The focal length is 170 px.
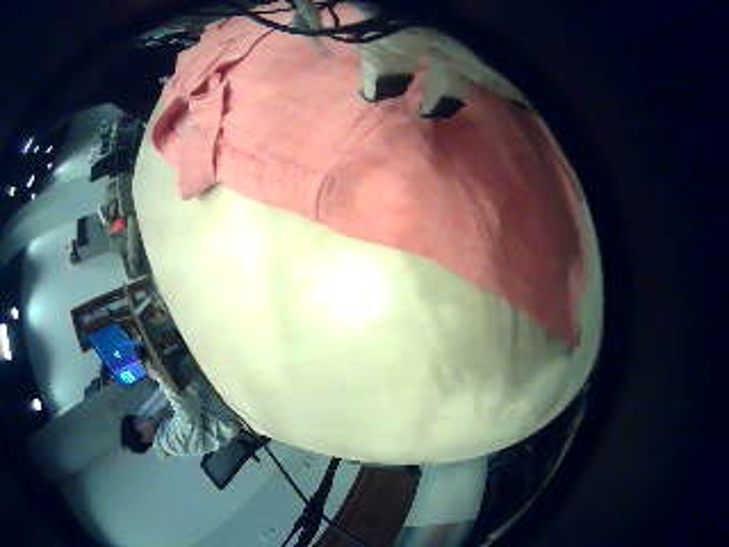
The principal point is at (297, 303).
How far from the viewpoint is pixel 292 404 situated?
0.178 metres

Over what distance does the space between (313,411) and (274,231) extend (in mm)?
174

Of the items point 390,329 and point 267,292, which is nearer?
point 390,329

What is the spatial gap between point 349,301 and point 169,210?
256mm

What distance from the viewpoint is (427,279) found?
6.9 cm

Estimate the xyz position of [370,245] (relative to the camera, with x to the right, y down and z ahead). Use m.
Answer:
(0.036, -0.029, 0.079)

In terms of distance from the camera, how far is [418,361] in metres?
0.085

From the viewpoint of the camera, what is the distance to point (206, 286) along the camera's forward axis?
18.3 centimetres

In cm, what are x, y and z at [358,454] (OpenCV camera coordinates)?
(7.3, 18.3, 15.5)

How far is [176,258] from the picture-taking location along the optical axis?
0.687 ft

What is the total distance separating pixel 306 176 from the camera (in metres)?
0.080

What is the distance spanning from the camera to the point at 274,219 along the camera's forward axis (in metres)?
0.103

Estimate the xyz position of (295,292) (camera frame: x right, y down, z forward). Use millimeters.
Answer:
(-2, -7, 116)

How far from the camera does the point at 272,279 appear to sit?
12.3 centimetres

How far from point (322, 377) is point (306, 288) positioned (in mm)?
76

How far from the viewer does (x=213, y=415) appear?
92.4 centimetres

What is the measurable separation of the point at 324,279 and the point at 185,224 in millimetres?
179

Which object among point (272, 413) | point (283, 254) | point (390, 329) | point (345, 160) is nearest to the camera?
point (345, 160)

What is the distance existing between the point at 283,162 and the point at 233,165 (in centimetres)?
4.1

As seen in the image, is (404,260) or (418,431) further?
(418,431)

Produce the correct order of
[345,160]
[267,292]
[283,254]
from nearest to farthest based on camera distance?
[345,160] < [283,254] < [267,292]

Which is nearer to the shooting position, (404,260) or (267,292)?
(404,260)

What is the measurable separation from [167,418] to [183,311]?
4.158 feet
